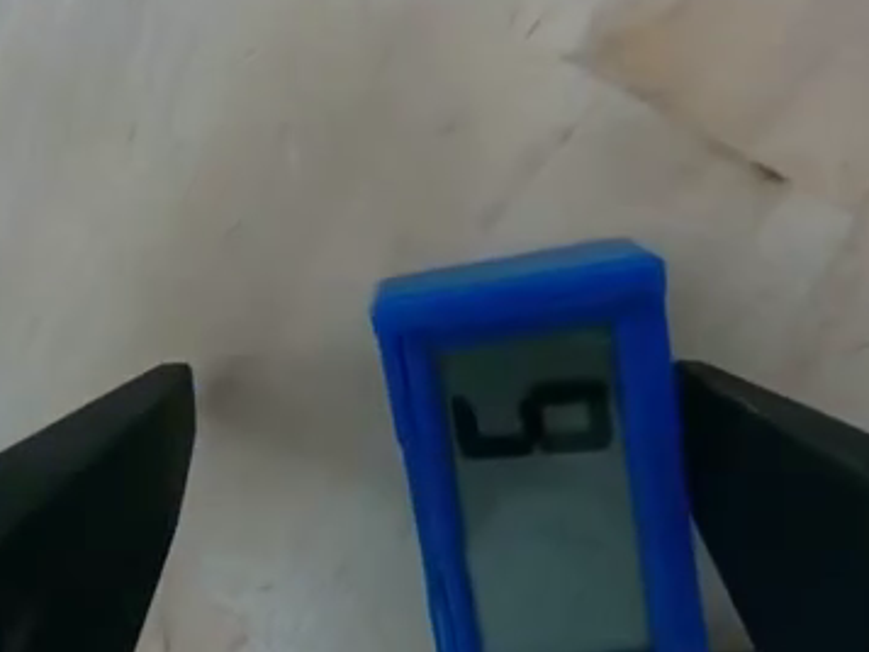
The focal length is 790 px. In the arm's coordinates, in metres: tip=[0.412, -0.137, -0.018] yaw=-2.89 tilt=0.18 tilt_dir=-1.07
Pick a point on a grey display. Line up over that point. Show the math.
Grey display: pixel (546, 468)
Spot straight below the gripper: (437, 393)
Gap right in the picture ~ 0.013 m
Gap up in the picture ~ -0.003 m
Picture right, in the arm's axes = (cos(yaw), sin(yaw)) = (cos(-2.89), sin(-2.89)) = (-0.969, -0.249)
Picture up, in the arm's axes = (-sin(yaw), cos(yaw)) = (0.249, -0.969)
Move = gap right * picture right + gap up * picture up = 0.013 * (-0.969, -0.249) + (-0.003) * (0.249, -0.969) = (-0.013, 0.000) m
New position = tip + move = (0.412, -0.137) + (-0.013, 0.000) = (0.399, -0.137) m
Distance to move = sqrt((-0.013)**2 + 0.000**2) = 0.013 m
Already lined up (within 0.02 m)? 0.013 < 0.02, so yes
